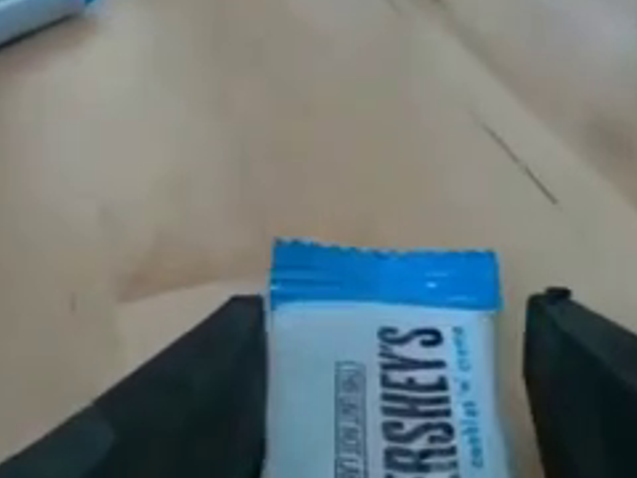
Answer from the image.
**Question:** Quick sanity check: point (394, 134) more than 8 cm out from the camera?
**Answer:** Yes.

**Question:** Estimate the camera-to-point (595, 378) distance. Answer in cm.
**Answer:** 8.5

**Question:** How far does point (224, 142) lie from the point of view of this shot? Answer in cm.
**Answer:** 19.0

